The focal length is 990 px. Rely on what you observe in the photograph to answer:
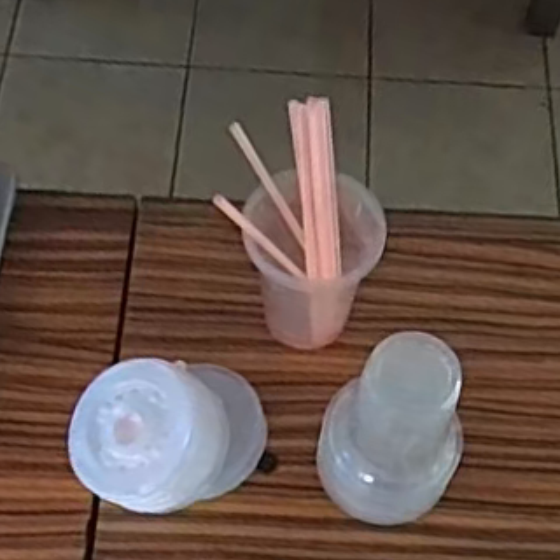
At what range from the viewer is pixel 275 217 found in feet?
2.134

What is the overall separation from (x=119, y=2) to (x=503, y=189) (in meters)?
0.707

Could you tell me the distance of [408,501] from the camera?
0.630 m

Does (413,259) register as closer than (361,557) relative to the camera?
No

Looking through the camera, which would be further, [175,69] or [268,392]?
[175,69]

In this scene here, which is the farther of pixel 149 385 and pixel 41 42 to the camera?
pixel 41 42

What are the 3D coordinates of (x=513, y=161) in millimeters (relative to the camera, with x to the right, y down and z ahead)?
(350, -175, 1484)

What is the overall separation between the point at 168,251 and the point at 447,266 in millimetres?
210

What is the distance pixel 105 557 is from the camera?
62.8 centimetres

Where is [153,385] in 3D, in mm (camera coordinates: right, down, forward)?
(-81, 68, 628)

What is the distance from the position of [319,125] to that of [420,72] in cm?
103.6

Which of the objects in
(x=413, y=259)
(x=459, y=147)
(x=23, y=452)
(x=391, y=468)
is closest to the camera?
(x=391, y=468)

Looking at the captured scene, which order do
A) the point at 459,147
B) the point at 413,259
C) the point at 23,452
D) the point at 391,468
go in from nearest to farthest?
the point at 391,468
the point at 23,452
the point at 413,259
the point at 459,147

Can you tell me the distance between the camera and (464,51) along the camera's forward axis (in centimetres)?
161.8

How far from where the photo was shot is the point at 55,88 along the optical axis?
1.592 m

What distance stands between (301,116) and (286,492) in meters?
0.246

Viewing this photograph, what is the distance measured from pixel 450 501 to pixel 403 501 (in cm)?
4.2

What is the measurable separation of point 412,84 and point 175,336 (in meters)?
0.979

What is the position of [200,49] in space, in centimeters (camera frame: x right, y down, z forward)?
(-12.8, -37.1, 164.1)

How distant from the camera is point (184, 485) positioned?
2.003 ft

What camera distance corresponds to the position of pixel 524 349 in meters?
0.705

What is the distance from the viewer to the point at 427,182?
150.1 cm

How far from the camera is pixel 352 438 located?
0.599 meters
